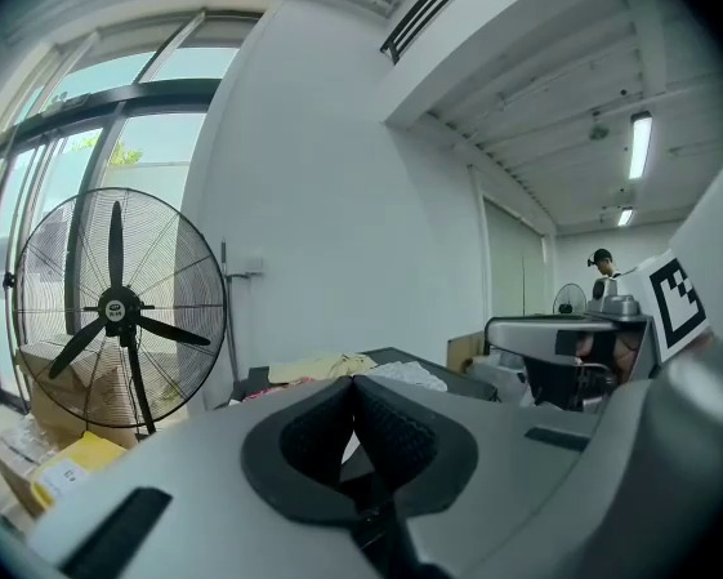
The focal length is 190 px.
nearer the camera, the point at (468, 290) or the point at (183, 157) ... the point at (183, 157)
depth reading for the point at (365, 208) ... 111 centimeters
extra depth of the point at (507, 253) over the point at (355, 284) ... 132 centimeters
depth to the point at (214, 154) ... 69 centimeters
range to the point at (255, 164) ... 80 centimeters
